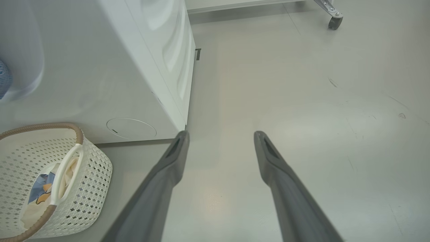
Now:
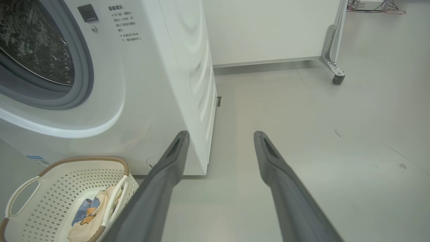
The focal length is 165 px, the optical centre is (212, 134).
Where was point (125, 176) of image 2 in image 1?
[77, 145]
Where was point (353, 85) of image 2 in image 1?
[351, 29]
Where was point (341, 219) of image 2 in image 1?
[335, 176]
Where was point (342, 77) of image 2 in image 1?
[340, 20]
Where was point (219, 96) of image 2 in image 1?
[198, 49]
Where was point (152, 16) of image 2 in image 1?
out of view
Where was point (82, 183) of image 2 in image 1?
[41, 157]
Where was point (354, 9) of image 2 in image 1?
out of view
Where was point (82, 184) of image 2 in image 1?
[42, 158]
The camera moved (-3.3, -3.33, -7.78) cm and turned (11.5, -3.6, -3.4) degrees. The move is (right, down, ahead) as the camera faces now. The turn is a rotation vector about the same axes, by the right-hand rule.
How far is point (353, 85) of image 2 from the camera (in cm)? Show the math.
Same point in image 1: (351, 29)
Lens distortion: too large to triangulate
Depth by eye ~ 77.0 cm
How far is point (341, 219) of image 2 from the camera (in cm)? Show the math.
Same point in image 1: (335, 176)
Lens distortion: too large to triangulate
Depth by eye ~ 39.3 cm
